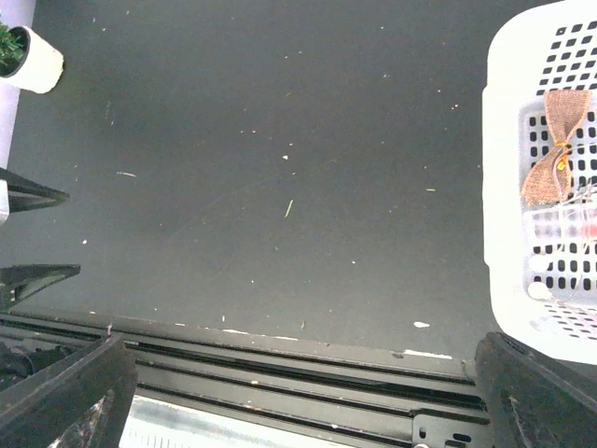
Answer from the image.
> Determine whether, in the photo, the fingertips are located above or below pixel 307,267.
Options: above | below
below
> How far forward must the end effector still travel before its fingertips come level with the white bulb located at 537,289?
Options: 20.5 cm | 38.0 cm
20.5 cm
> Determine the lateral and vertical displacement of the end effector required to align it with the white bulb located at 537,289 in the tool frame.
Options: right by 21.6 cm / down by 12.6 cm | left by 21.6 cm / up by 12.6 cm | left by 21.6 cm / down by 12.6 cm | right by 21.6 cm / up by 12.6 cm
right by 21.6 cm / down by 12.6 cm
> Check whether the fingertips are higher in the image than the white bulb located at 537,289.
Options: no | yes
no
